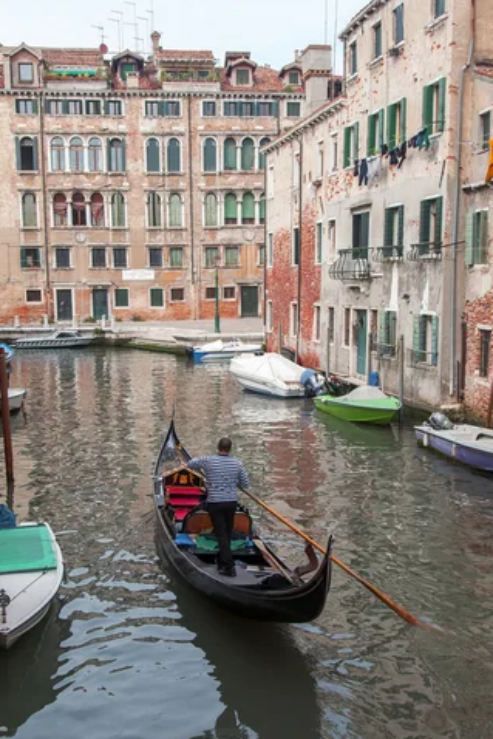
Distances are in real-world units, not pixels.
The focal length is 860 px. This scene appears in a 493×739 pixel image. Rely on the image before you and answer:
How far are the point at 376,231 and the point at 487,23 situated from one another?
490 cm

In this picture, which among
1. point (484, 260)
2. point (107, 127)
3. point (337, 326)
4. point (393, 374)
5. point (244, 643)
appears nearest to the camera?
point (244, 643)

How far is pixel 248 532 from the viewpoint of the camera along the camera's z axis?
8.01m

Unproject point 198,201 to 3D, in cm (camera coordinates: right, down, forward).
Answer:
(-205, -718, 3669)

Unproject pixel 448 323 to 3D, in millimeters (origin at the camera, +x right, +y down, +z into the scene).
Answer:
(3632, -817, 15435)

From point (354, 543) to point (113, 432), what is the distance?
7815mm

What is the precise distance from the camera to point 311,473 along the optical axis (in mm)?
13010

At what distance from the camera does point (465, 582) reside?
828 centimetres

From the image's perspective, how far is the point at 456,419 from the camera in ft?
49.5

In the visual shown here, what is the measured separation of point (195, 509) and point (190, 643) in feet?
5.48

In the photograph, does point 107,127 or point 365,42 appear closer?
point 365,42

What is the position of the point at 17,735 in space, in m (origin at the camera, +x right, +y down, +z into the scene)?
(-1.53, 2.44, 5.66)

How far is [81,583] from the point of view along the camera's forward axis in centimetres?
828

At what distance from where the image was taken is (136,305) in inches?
1451

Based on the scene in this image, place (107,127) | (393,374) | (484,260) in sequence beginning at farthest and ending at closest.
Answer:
(107,127) > (393,374) > (484,260)

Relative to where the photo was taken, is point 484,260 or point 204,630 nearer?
point 204,630

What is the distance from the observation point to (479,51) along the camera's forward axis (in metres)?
15.0

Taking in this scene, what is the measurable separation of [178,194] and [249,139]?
3789 mm

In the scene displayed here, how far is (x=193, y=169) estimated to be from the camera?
36324mm

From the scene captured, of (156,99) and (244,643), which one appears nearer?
(244,643)

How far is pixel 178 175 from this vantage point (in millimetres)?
36340

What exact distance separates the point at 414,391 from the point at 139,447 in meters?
5.55

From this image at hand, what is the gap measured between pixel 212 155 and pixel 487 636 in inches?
1247
